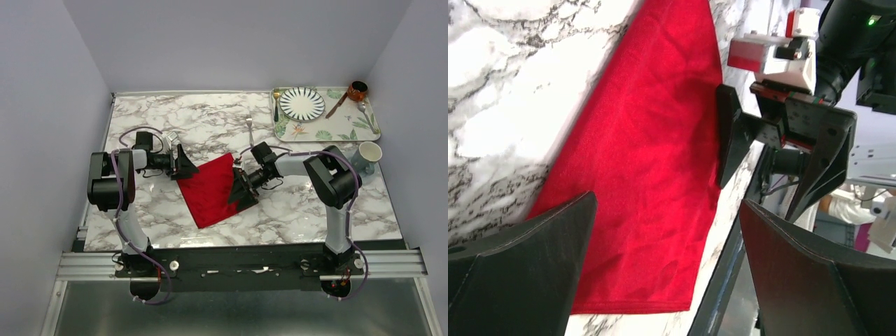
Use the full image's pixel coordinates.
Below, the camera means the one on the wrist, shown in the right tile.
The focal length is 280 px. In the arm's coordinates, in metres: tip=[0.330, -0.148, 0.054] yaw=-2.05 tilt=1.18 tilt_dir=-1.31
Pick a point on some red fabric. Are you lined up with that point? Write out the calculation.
Red fabric: at (651, 175)
Going straight down, the gripper lands at: (609, 196)
Gap right in the image ≈ 0.046 m
Gap up in the image ≈ 0.004 m
Image right, in the arm's axes = (cos(yaw), sin(yaw)) = (cos(-2.05), sin(-2.05)) = (-0.461, -0.887)
Image up, in the arm's axes = (-sin(yaw), cos(yaw)) = (0.887, -0.461)
Move = gap right × image right + gap up × image up = 0.046 × (-0.461, -0.887) + 0.004 × (0.887, -0.461) = (-0.018, -0.043) m
Goal = tip + move = (0.330, -0.148) + (-0.018, -0.043) = (0.312, -0.191) m
Length of the move = √((-0.018)² + (-0.043)²) = 0.047 m
Lined up (within 0.02 m)? 0.047 ≥ 0.02, so no
